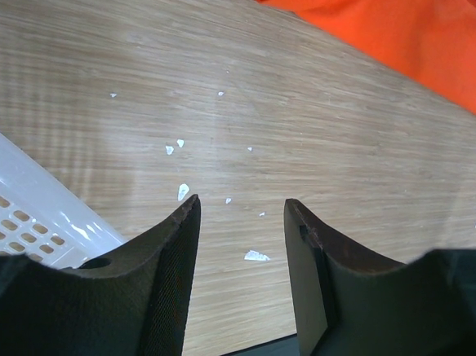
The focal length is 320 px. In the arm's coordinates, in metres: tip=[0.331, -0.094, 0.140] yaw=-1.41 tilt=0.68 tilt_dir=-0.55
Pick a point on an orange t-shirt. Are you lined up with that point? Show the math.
Orange t-shirt: at (434, 22)
Spot straight below the gripper: (170, 132)
Offset right in the image ≈ 0.289 m
Offset up in the image ≈ 0.086 m
Image right, in the arm's axes = (cos(yaw), sin(yaw)) = (cos(-1.41), sin(-1.41)) = (0.160, -0.987)
Image up, in the arm's axes = (-sin(yaw), cos(yaw)) = (0.987, 0.160)
Move = offset right × image right + offset up × image up = 0.289 × (0.160, -0.987) + 0.086 × (0.987, 0.160) = (0.131, -0.271) m
Target = tip + move = (0.331, -0.094) + (0.131, -0.271) = (0.462, -0.365) m
Length of the move = √(0.131² + (-0.271)²) = 0.301 m
Lined up (within 0.02 m)? 0.301 ≥ 0.02, so no
